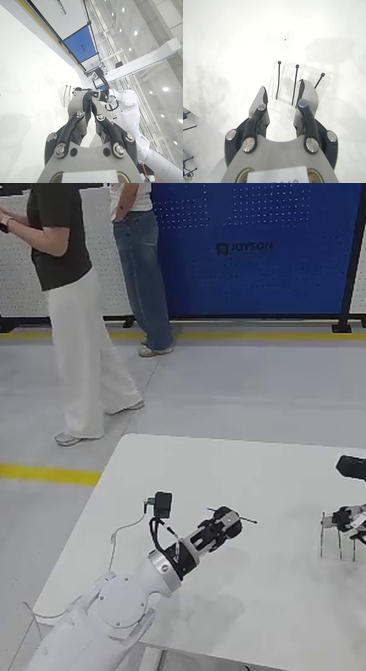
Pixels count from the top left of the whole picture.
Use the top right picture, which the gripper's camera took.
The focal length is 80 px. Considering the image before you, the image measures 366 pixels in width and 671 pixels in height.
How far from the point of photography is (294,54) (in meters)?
0.153

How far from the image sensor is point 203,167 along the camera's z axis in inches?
120.60

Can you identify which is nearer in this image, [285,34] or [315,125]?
[315,125]

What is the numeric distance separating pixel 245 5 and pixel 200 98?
36.2 cm

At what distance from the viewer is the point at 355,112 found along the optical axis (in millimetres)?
130

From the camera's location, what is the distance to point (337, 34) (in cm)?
10.9

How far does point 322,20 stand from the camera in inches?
4.46

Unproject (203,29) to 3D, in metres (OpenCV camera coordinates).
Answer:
(-0.189, -0.171, 0.246)

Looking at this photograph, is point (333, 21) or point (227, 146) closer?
point (227, 146)

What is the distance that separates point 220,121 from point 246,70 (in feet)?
0.825

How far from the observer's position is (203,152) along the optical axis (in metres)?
2.632

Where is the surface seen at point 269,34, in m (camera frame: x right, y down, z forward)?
(-0.009, -0.118, 0.163)

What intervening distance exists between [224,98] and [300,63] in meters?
0.277

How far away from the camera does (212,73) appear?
291 mm

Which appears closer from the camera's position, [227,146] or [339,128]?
[227,146]

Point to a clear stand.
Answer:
(307, 71)

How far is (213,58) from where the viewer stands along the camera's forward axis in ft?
0.871

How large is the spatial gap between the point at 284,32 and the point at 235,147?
18.1cm
